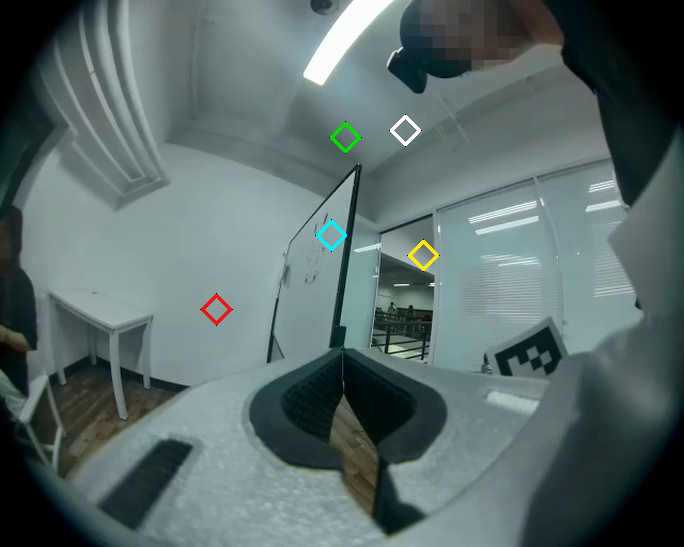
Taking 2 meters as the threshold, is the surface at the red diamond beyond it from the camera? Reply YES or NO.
NO
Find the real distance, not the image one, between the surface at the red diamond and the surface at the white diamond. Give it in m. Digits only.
3.22
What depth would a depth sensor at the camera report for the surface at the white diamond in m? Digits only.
1.78
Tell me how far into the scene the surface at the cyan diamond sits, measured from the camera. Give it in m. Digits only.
0.58
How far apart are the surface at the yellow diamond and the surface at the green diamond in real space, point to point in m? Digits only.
2.11
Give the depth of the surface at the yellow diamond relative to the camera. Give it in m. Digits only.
2.15
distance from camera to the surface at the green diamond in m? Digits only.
2.01
